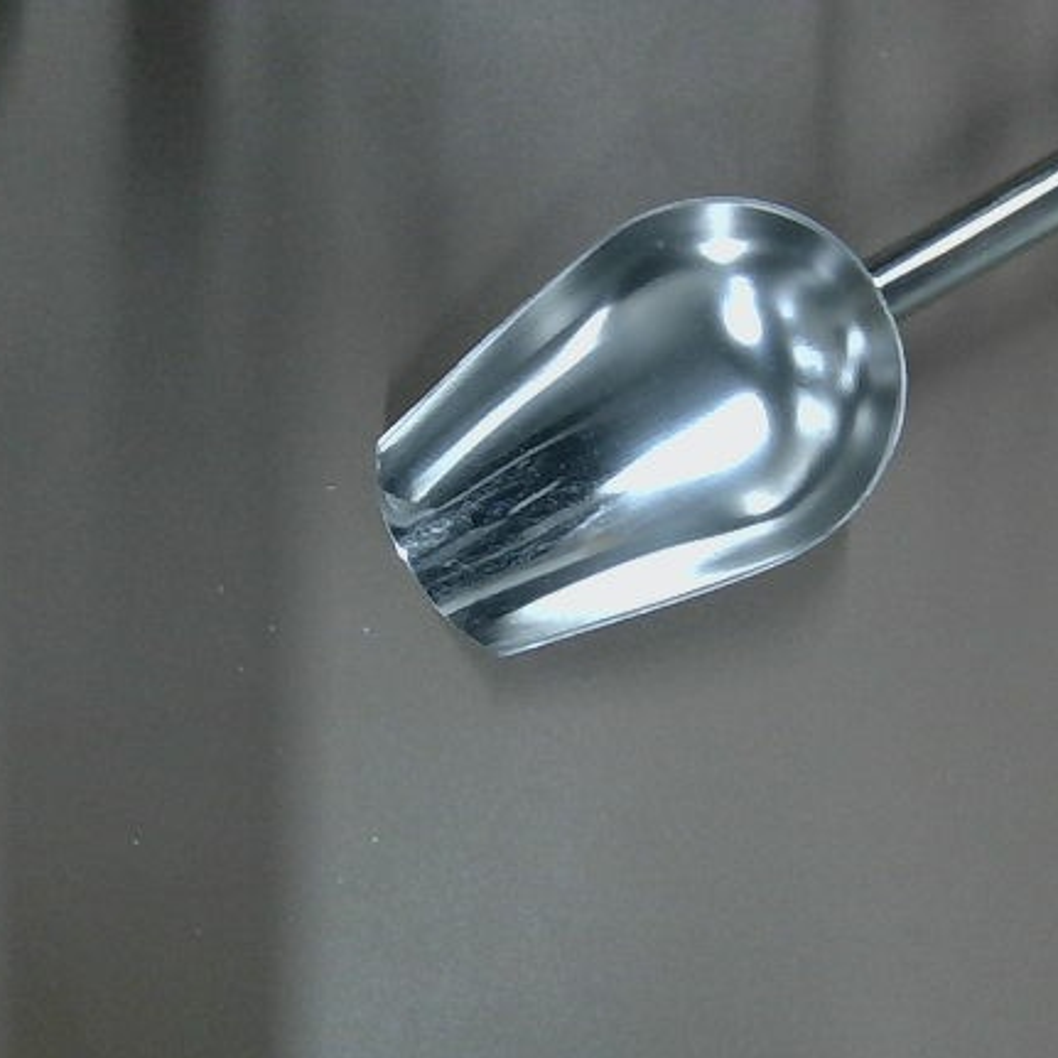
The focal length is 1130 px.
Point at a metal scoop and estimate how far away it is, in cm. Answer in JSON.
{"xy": [686, 411], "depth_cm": 31.3}
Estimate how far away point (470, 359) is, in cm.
30.8
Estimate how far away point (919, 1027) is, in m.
0.353
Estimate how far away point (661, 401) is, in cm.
31.3
